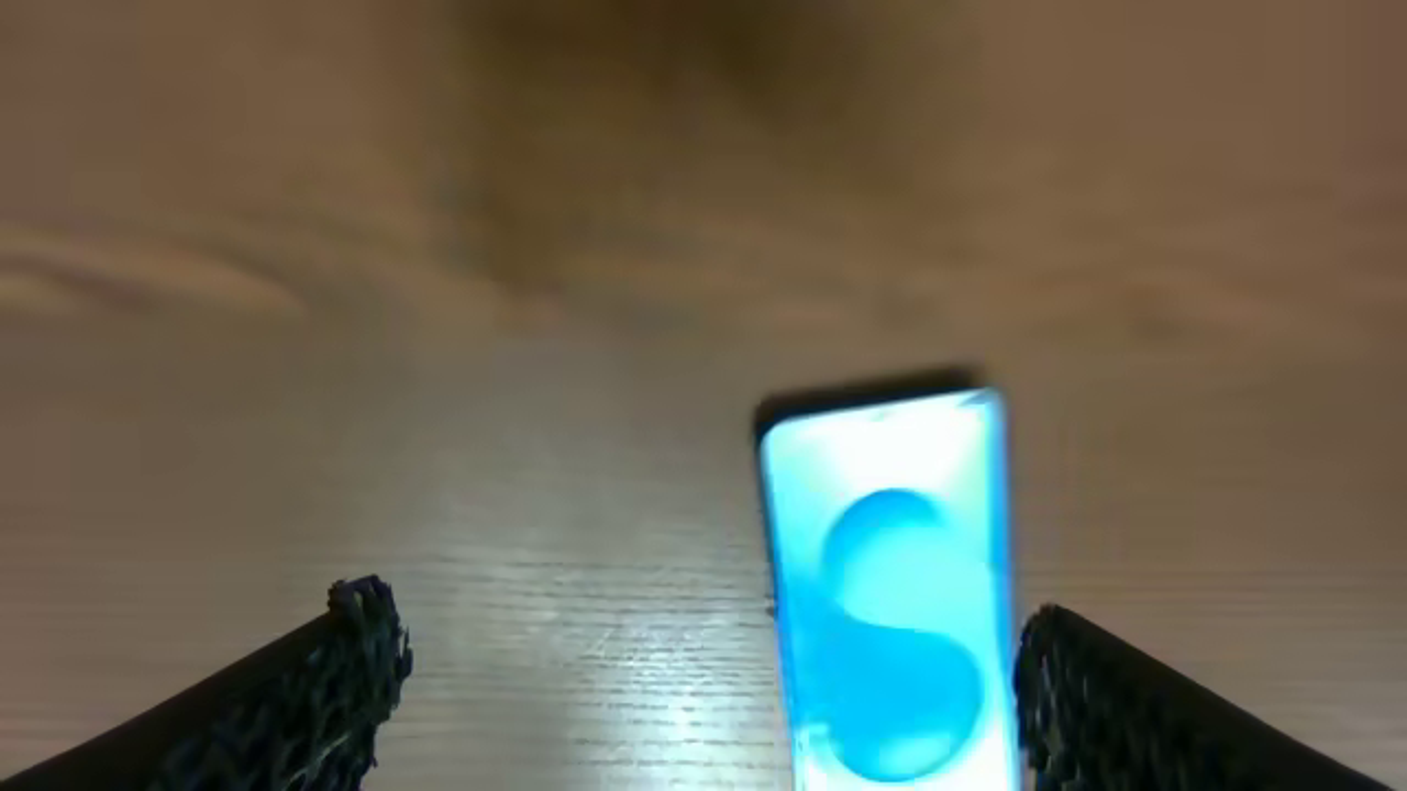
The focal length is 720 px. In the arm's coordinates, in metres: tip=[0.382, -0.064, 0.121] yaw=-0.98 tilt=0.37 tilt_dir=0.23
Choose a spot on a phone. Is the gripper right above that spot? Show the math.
Phone: at (887, 594)
Where the gripper would land: (648, 461)
Gap right in the image ≈ 0.075 m
Gap up in the image ≈ -0.042 m
Image right, in the arm's axes = (cos(yaw), sin(yaw)) = (cos(-0.98), sin(-0.98)) = (0.557, -0.830)
Image up, in the arm's axes = (-sin(yaw), cos(yaw)) = (0.830, 0.557)
Move = gap right × image right + gap up × image up = 0.075 × (0.557, -0.830) + (-0.042) × (0.830, 0.557) = (0.007, -0.086) m
Target = tip + move = (0.382, -0.064) + (0.007, -0.086) = (0.389, -0.150) m
Length of the move = √(0.007² + (-0.086)²) = 0.086 m
Lined up (within 0.02 m)? 0.086 ≥ 0.02, so no
